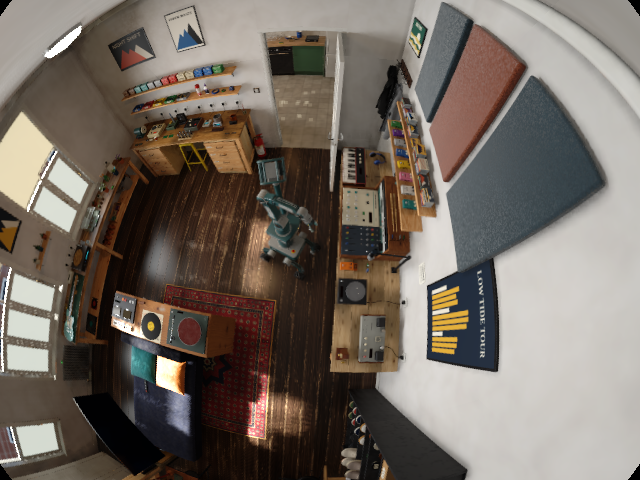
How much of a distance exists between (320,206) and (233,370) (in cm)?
252.7

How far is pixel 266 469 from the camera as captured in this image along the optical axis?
6.485 ft

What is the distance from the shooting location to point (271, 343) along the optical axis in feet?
8.705

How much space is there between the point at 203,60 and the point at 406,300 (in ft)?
11.895

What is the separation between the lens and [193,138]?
2760 mm

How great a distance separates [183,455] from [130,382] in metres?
1.440

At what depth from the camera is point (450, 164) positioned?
1.204 metres

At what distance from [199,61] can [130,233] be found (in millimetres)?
2993

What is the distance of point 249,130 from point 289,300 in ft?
8.573

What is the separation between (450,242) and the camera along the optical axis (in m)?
1.288

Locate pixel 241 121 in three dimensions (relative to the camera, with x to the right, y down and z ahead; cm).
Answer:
(-108.5, -163.8, 285.0)

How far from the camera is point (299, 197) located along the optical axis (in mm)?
3401

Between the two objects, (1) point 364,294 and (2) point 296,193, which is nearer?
(1) point 364,294

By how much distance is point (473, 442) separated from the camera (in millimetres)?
638

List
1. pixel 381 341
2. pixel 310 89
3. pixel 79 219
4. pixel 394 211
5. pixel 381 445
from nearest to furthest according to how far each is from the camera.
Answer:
pixel 381 445 < pixel 381 341 < pixel 394 211 < pixel 79 219 < pixel 310 89

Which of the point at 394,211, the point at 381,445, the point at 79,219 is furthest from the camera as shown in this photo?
the point at 79,219

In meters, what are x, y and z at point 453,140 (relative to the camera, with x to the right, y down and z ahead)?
(0.785, -0.585, 1.146)

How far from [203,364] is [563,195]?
338.2 cm

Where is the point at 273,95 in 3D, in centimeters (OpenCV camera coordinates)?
(-64.8, -201.5, 281.5)

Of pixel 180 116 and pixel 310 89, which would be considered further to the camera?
pixel 310 89

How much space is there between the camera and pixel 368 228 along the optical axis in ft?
7.600

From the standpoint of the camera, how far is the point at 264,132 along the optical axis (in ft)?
11.326

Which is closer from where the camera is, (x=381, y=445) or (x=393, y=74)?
(x=381, y=445)
